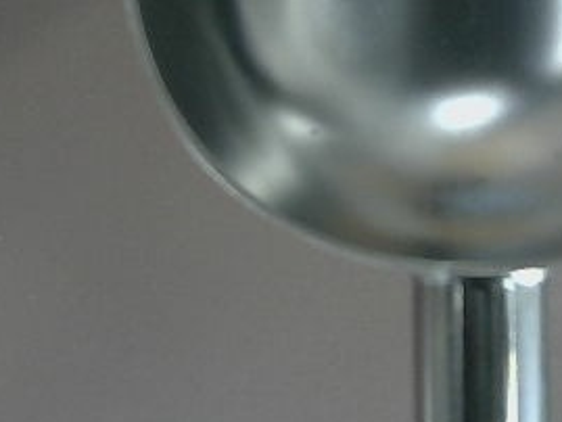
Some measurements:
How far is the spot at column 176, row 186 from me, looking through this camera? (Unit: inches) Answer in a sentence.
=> Seen from the camera, the spot at column 176, row 186 lies at a depth of 13.3 inches.
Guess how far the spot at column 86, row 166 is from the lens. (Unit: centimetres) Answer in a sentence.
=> The range from the camera to the spot at column 86, row 166 is 33.2 centimetres.
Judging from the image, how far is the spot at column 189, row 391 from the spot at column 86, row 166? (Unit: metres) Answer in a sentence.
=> The actual distance between the spot at column 189, row 391 and the spot at column 86, row 166 is close to 0.097 metres.
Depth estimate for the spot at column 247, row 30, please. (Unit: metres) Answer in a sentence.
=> The estimated depth of the spot at column 247, row 30 from the camera is 0.123 metres.
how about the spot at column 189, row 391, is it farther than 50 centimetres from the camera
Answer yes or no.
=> No.
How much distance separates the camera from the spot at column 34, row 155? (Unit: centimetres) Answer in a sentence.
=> From the lens, the spot at column 34, row 155 is about 33.0 centimetres away.
